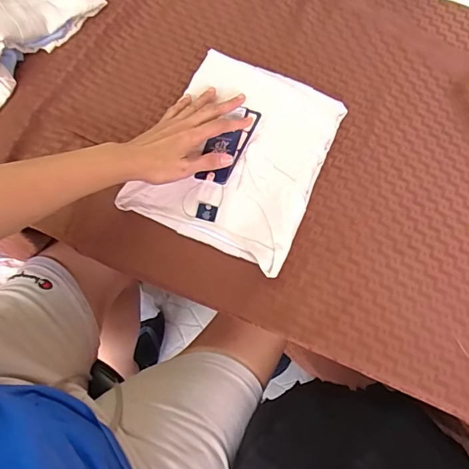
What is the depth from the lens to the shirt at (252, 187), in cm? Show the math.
Edges: (276, 73), (197, 241)
True size across the view ~ 24.8 cm
Apparent size = sqrt((276 - 197)**2 + (241 - 73)**2) = 186 px
Focal length ~ 430 px
Distance from the camera = focal length * true size / apparent size = 430 * 24.8 / 186 = 57.3 cm
